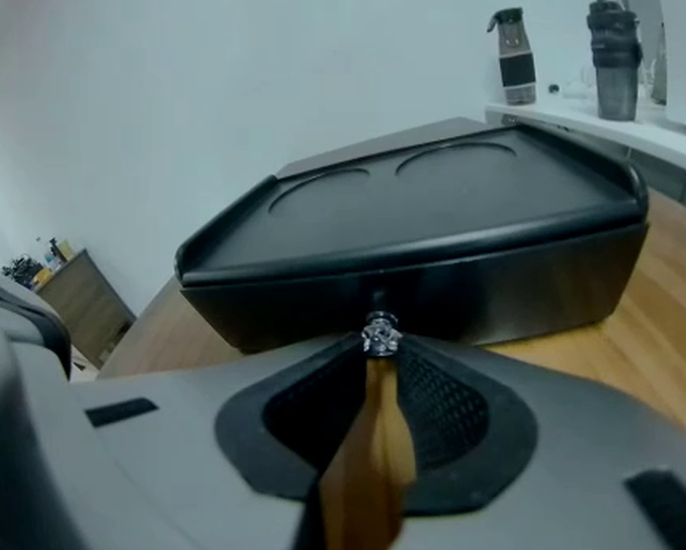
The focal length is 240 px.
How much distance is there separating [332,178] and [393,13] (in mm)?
674

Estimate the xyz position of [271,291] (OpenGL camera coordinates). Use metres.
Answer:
(-0.035, -0.008, -0.119)

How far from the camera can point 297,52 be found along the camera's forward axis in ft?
1.682

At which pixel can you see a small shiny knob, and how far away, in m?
(379, 335), 0.117 m

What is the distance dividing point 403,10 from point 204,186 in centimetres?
90.0

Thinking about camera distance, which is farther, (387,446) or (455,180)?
(455,180)

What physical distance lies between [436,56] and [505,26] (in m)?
0.218

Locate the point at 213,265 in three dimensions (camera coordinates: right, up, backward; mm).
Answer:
(-74, 3, -135)

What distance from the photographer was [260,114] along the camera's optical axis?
0.647 meters

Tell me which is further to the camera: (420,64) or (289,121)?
(289,121)

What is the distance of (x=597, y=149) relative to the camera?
0.217 feet

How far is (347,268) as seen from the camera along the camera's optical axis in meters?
0.101

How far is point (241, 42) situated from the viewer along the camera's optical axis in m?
0.499

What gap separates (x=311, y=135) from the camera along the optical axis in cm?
67.8

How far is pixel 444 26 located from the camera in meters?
0.407

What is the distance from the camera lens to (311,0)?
0.407 meters

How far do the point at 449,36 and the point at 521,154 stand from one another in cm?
68.0

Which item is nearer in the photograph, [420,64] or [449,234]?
[449,234]
